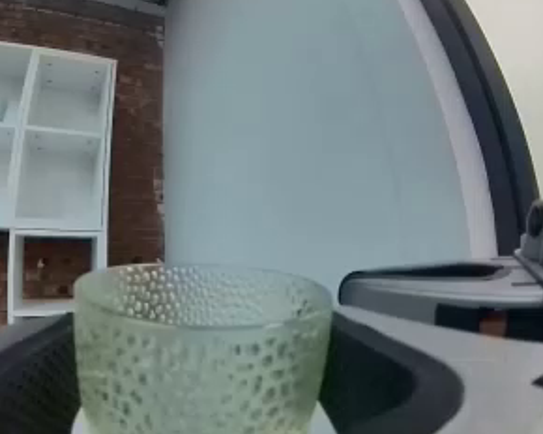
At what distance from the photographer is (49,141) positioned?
73.6cm

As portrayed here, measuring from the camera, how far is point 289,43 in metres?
0.61

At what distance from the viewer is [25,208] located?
0.74 metres

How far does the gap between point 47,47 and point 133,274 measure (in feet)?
4.80

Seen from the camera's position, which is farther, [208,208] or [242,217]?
[208,208]

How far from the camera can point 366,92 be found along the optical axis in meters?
0.47

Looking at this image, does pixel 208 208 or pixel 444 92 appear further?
pixel 208 208

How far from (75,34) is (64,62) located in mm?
462

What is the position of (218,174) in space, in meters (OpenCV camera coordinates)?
(-0.160, -0.128, 0.846)

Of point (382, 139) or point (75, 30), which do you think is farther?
point (75, 30)

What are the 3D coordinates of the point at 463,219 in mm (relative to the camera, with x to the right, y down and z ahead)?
(262, 9, 369)

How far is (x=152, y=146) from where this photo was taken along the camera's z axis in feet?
3.97

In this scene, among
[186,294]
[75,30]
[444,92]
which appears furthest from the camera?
[75,30]

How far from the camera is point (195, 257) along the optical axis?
3.117 ft

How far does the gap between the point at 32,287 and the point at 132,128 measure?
2.673ft

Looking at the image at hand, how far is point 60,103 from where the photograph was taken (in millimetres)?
877

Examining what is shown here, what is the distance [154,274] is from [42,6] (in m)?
1.66

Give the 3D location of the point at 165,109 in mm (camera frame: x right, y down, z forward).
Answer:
(-496, -519, 1225)

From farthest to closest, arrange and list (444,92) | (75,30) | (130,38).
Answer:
(130,38), (75,30), (444,92)

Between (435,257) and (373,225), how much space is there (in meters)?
0.11

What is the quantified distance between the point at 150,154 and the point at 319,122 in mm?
922

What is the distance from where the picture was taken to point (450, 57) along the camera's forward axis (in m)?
0.53

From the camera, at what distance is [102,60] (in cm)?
79.8
